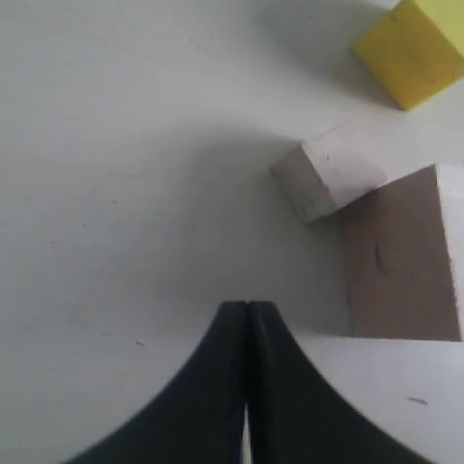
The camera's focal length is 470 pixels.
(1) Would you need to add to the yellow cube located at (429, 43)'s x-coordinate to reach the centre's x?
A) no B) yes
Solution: A) no
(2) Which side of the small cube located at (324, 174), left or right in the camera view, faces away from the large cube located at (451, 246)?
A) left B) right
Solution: A) left
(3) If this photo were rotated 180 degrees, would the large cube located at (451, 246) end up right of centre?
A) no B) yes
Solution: A) no
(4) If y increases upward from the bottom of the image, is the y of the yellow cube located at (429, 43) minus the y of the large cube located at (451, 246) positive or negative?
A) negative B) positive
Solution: B) positive
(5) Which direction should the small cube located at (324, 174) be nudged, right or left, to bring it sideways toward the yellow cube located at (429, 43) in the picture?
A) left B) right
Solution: B) right
